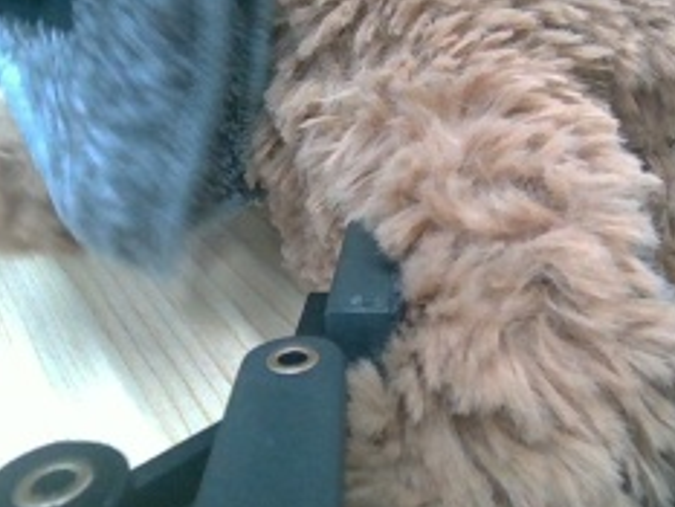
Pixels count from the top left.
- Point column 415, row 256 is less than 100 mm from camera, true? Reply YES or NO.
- YES
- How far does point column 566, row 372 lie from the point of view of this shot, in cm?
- 6.5 cm
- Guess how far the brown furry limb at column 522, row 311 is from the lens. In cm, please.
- 7.0 cm
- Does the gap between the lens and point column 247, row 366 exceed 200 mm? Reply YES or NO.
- NO
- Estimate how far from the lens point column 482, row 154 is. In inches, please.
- 3.2 in
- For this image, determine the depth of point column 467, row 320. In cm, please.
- 7.2 cm
